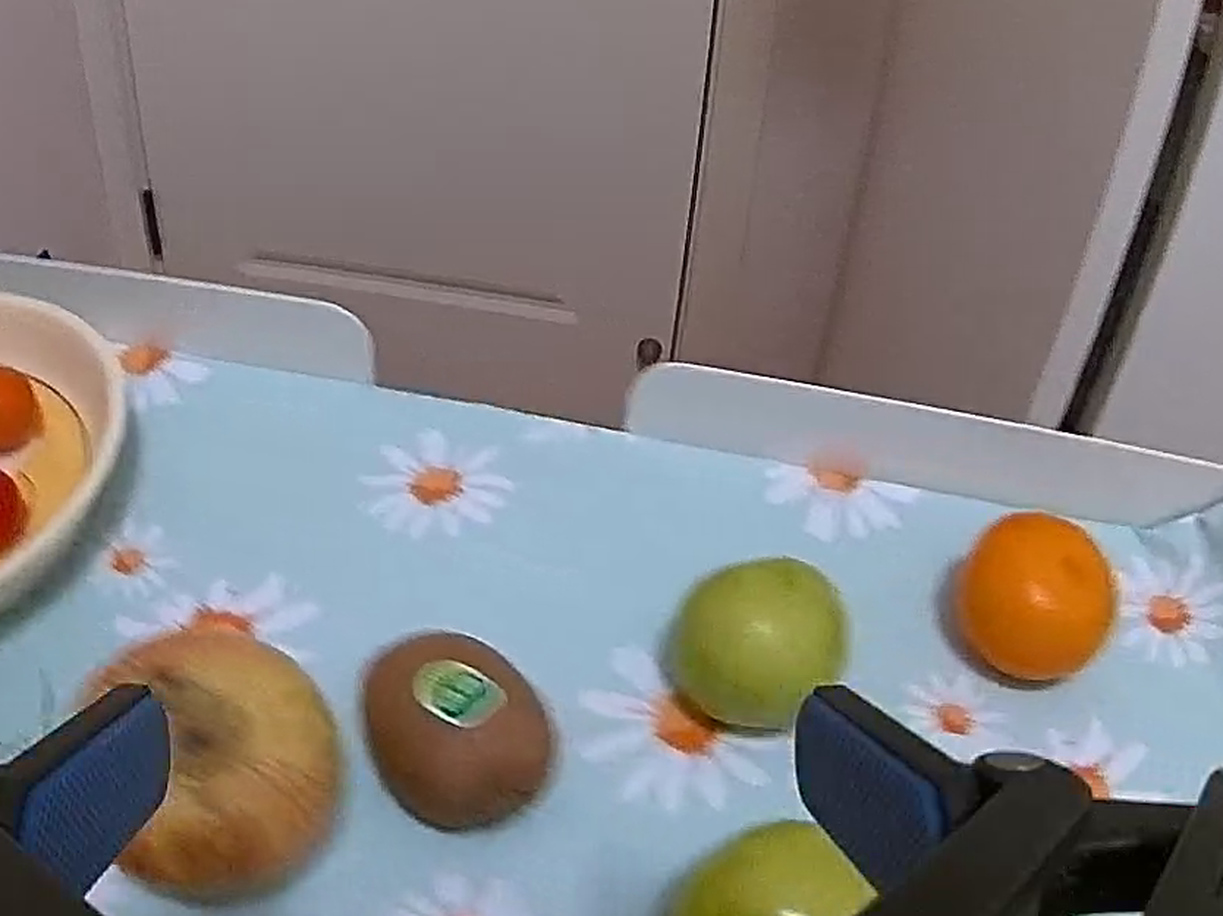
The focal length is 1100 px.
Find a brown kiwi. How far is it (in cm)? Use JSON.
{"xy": [462, 746], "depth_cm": 28.3}
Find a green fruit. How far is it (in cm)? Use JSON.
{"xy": [764, 628], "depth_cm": 30.2}
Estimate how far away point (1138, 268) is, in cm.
40.5
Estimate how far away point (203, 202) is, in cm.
149.2
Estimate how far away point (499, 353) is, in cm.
154.0
